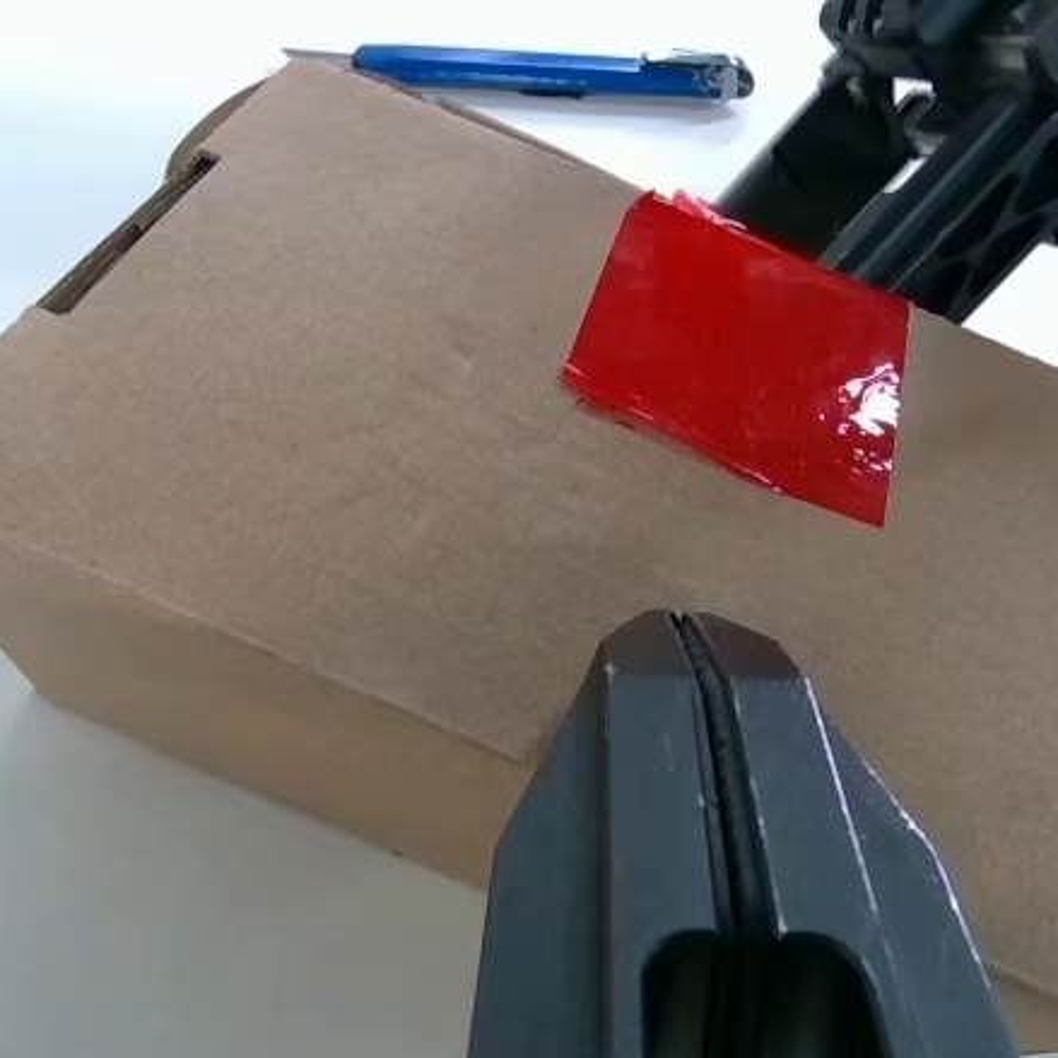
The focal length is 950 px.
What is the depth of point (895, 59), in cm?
15.8
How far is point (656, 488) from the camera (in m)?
0.11
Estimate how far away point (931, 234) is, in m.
0.14
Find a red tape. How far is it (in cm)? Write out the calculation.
Location: (745, 350)
Edges: (599, 285), (894, 421)
Apparent span = sqrt((894 - 599)^2 + (421 - 285)^2) = 325 px
Actual span ≈ 4.4 cm
Distance from the camera = focal length * actual span / apparent span = 950 * 4.4 / 325 = 12.9 cm
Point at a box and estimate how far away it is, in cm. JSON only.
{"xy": [273, 492], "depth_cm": 9.9}
